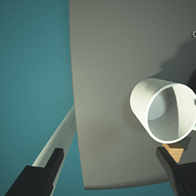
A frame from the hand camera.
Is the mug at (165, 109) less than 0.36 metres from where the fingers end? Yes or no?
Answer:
yes
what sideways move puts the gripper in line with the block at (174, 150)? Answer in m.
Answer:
right: 0.142 metres
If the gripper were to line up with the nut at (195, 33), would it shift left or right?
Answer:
right
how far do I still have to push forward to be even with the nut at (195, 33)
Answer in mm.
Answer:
155 millimetres
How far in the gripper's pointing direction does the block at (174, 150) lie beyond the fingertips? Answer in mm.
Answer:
125 millimetres
